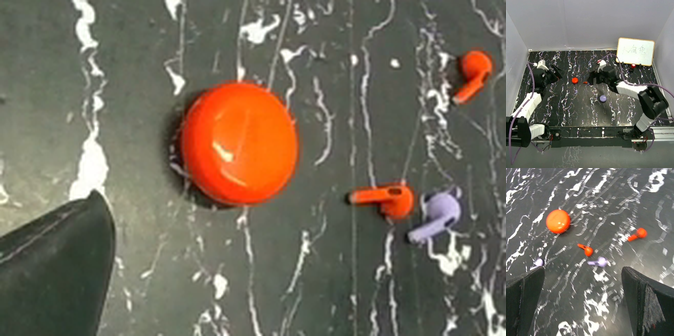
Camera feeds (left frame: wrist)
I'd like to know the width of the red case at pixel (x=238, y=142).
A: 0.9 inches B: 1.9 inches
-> B
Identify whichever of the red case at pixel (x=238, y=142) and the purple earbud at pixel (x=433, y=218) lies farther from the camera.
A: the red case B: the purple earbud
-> B
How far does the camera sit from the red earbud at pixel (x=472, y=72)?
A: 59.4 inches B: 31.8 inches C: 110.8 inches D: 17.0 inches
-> D
